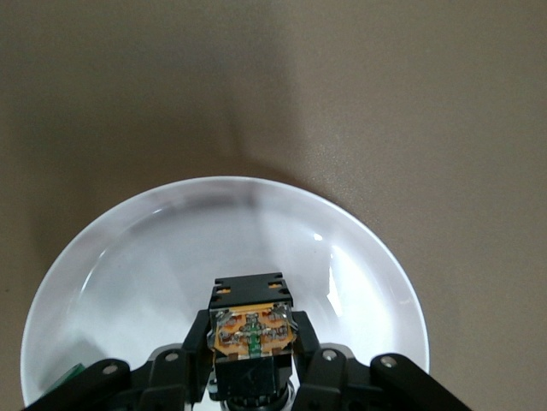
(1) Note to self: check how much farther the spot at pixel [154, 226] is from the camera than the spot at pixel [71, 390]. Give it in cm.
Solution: 5.3
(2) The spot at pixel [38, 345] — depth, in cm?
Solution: 14.5
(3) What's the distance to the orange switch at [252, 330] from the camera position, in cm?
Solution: 13.1
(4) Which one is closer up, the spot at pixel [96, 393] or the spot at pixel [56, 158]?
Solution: spot at pixel [96, 393]
